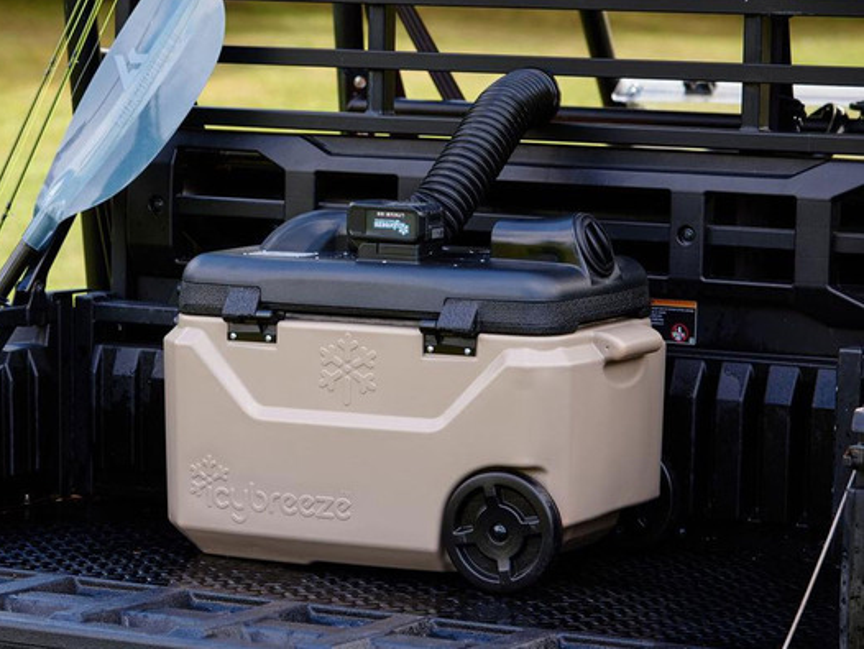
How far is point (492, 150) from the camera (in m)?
2.975
